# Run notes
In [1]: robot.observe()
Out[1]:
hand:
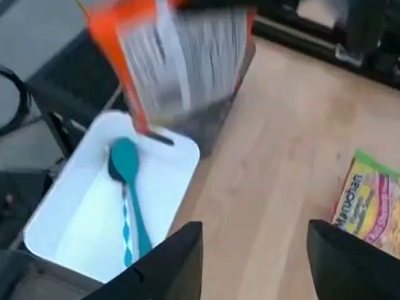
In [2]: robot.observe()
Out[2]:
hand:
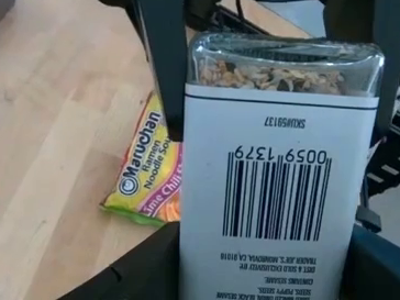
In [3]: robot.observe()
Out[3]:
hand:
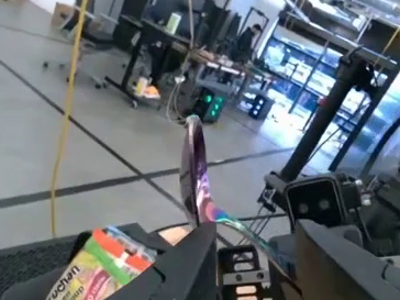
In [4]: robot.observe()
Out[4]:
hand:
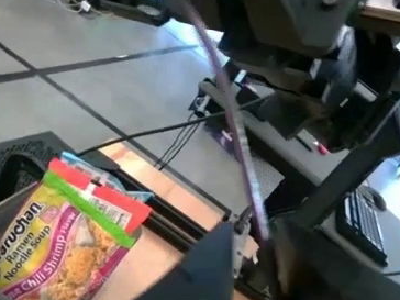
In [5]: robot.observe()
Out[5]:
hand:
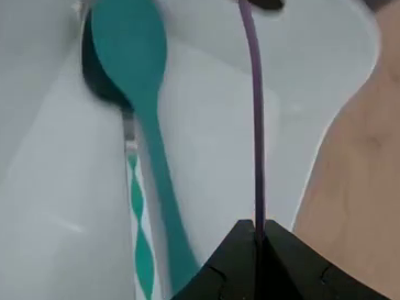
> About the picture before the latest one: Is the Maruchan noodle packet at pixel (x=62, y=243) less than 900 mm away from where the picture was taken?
yes
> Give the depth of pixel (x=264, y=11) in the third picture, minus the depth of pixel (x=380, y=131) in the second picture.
5075 mm
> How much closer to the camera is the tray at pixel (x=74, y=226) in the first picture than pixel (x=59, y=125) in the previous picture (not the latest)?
1762 mm
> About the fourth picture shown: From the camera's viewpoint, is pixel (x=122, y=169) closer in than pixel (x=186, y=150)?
yes
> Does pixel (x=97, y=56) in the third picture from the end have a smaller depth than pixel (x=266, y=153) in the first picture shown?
no
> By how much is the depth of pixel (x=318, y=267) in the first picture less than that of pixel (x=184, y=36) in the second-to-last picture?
5089 mm
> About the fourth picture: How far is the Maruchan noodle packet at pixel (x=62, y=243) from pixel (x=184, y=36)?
approx. 5101 mm
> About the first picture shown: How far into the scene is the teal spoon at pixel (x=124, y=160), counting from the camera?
approx. 490 mm
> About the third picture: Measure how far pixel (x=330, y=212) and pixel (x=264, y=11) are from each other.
approx. 5329 mm
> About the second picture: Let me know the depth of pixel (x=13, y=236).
approx. 331 mm
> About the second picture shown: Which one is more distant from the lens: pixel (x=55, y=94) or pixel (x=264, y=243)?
pixel (x=55, y=94)
